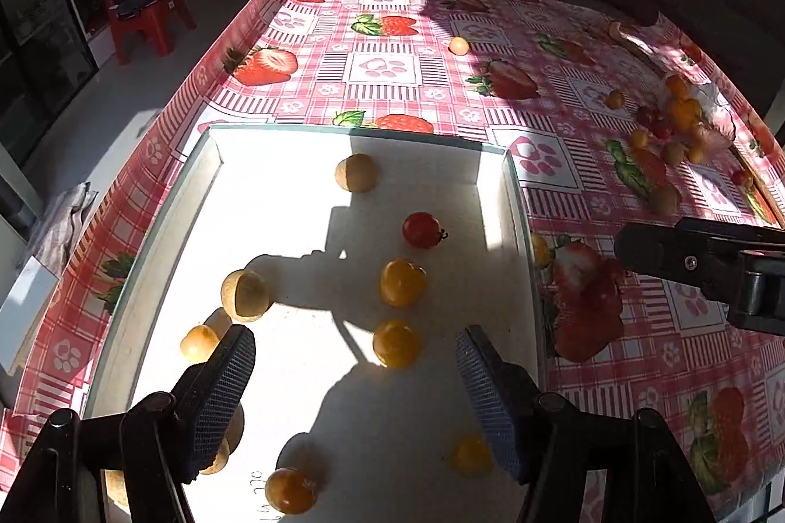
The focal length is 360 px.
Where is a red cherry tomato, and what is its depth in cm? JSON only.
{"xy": [421, 228], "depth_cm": 19.7}
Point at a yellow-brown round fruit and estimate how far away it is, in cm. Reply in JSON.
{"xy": [288, 488], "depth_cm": 11.8}
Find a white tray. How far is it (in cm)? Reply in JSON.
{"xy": [395, 522], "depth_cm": 12.4}
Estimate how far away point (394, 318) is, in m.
0.18
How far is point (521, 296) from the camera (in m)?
0.17
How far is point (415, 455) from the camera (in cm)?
14.3
